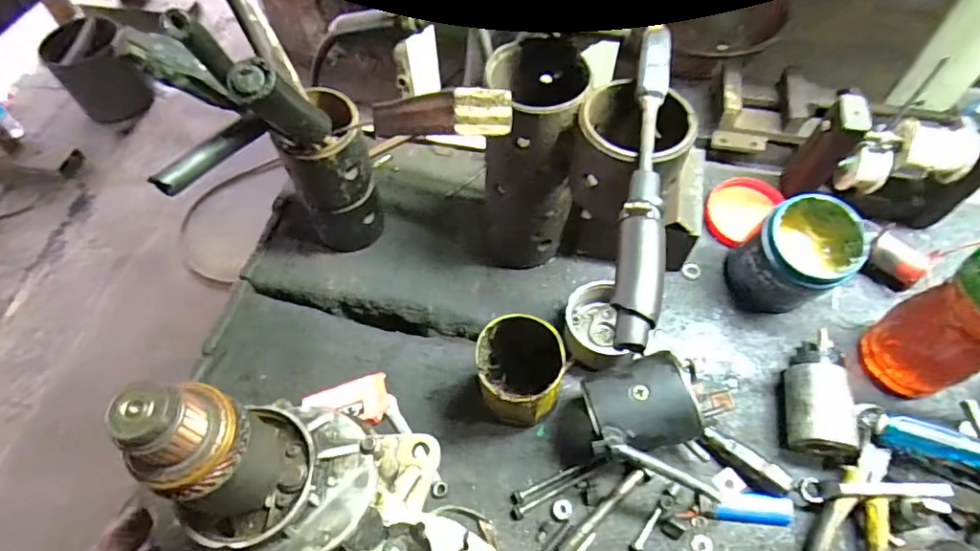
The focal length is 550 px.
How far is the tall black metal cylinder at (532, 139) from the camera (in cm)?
54.6
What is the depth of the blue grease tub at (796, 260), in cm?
55.6
